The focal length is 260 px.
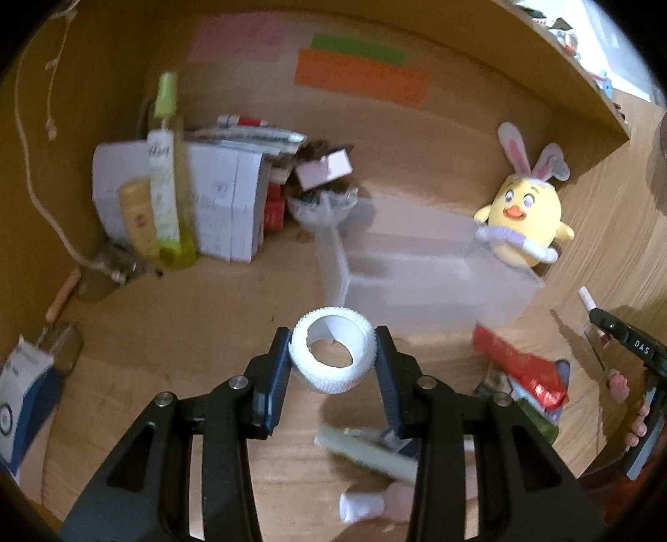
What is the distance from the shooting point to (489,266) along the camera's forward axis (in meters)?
0.332

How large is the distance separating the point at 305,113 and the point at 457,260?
339 millimetres

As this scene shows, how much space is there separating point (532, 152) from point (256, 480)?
0.672 meters

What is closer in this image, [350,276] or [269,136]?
[350,276]

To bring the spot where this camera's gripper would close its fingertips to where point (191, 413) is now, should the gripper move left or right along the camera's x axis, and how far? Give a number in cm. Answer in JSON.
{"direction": "left", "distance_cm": 4.5}

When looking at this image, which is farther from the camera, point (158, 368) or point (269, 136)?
point (269, 136)

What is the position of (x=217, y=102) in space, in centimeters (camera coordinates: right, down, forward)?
(-18.0, -25.9, 30.6)

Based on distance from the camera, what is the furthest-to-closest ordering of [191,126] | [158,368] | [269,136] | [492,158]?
1. [492,158]
2. [191,126]
3. [269,136]
4. [158,368]

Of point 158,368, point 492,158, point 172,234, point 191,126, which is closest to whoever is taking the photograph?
point 158,368

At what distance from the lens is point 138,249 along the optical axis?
247 mm

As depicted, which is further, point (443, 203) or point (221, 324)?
point (443, 203)

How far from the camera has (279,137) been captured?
26.8cm

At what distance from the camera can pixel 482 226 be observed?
35.2 centimetres

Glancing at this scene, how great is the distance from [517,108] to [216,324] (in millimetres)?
614

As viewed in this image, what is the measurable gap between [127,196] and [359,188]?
0.358m

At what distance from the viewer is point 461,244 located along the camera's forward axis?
37.5 cm

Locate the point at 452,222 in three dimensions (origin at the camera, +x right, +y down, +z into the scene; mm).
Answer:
(178, -71, 348)

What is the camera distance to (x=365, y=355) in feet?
0.339

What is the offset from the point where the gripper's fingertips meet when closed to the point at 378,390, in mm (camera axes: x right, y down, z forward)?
(38, 65, 62)

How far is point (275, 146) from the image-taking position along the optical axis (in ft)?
0.819

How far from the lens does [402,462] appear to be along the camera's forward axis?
0.124 metres

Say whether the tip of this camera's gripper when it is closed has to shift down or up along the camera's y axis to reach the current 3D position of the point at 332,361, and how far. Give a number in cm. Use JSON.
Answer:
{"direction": "down", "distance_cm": 4.4}

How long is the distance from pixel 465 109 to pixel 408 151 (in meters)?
0.145

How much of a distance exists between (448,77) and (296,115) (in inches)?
10.60

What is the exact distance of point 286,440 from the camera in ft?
0.483

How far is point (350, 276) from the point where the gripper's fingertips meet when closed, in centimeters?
6.0

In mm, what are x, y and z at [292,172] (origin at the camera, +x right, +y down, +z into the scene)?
(-56, -134, 334)
